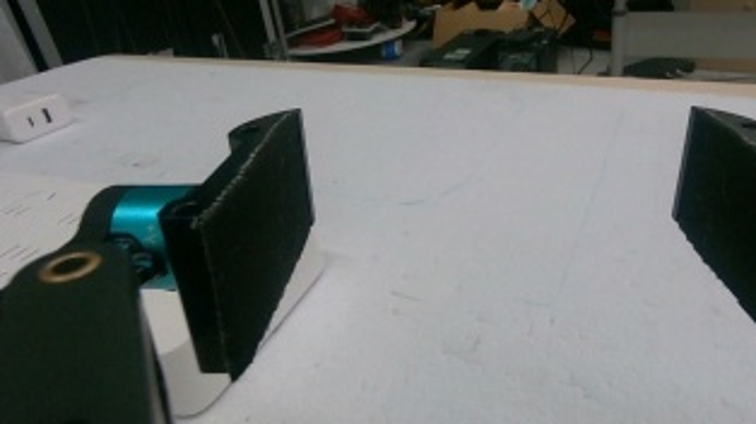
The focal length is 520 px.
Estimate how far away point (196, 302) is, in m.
0.08
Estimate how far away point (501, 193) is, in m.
0.28
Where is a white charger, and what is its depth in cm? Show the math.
Location: (22, 116)
Edge pixels: (21, 97), (21, 140)
Size in the image = 140 − 97 = 43 px
True size ≈ 3.5 cm
Depth = focal length × true size ÷ size in the image = 520 × 3.5 ÷ 43 = 42.3 cm
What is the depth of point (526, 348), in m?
0.19
